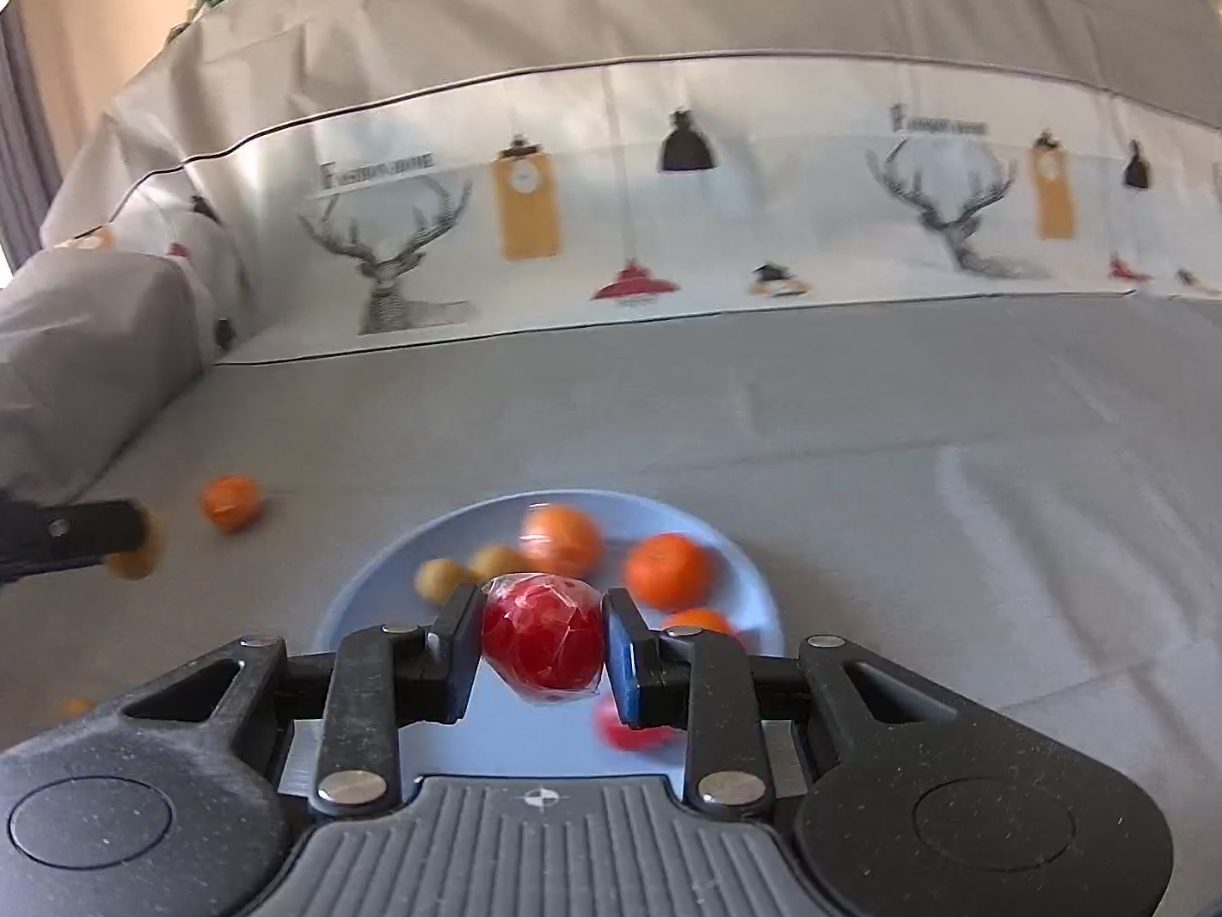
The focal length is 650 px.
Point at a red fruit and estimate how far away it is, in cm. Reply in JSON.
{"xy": [543, 641], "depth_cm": 12.4}
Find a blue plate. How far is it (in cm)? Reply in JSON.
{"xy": [378, 587], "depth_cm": 30.6}
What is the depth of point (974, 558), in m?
0.277
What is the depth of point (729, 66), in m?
0.542
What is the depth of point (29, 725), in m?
0.261
